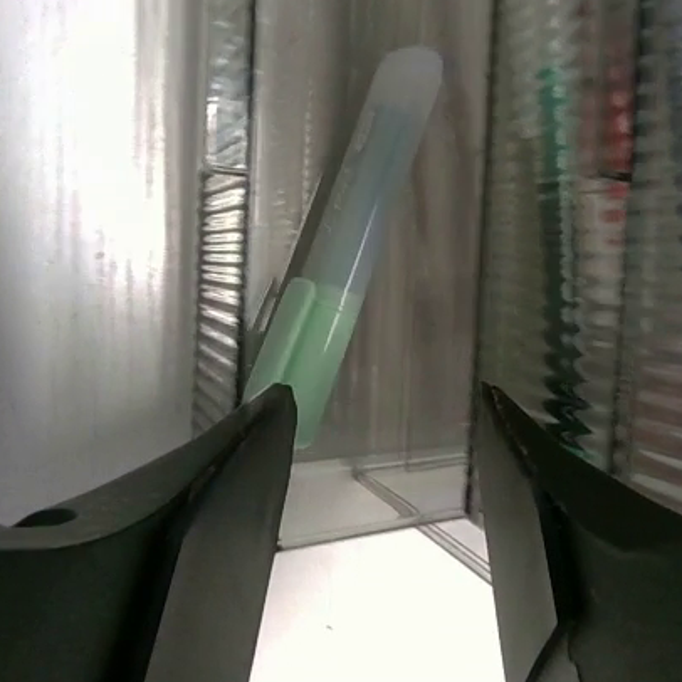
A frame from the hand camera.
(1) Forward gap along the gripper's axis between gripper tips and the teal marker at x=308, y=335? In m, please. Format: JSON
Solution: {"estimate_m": 0.038}
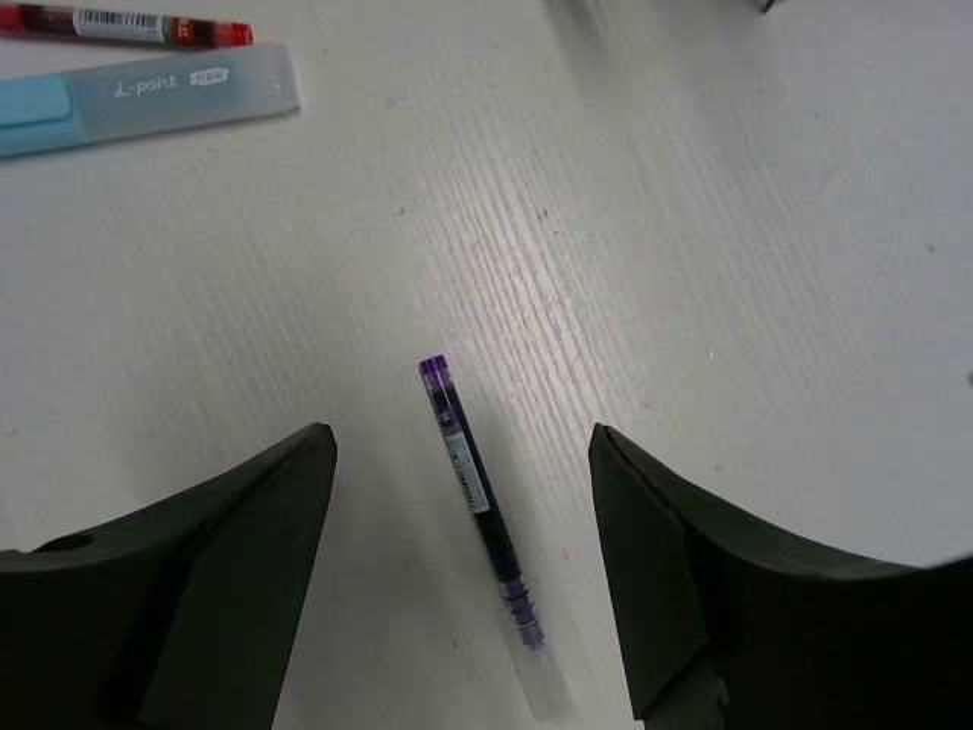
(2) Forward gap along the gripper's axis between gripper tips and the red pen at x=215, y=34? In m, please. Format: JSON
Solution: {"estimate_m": 0.145}
